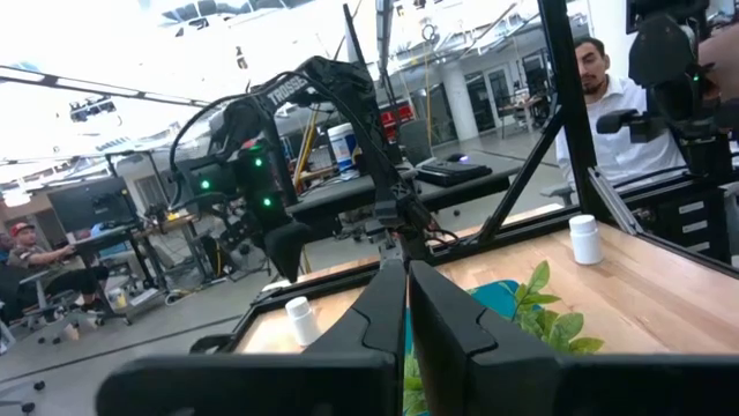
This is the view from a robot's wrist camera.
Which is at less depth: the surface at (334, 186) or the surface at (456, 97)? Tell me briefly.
The surface at (334, 186), by the look of it.

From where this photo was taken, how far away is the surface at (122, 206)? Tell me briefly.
3.65 meters or so.

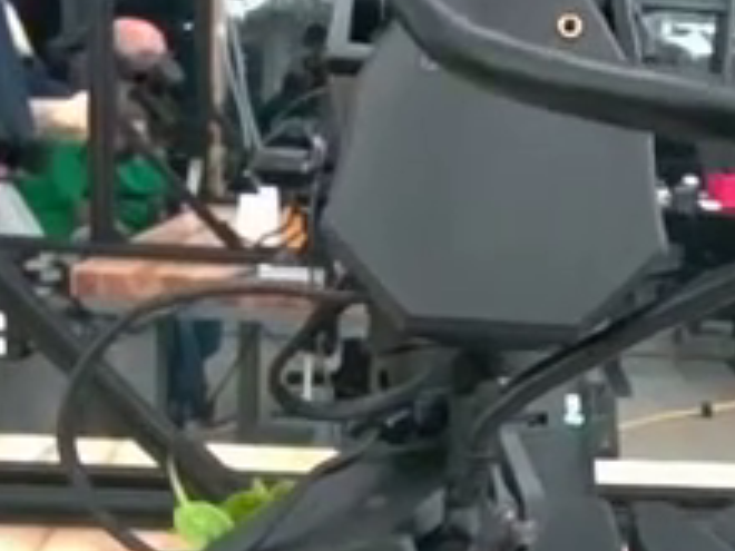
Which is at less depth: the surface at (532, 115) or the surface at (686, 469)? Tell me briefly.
The surface at (532, 115), by the look of it.

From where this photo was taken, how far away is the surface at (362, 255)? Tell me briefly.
0.20 meters or so.

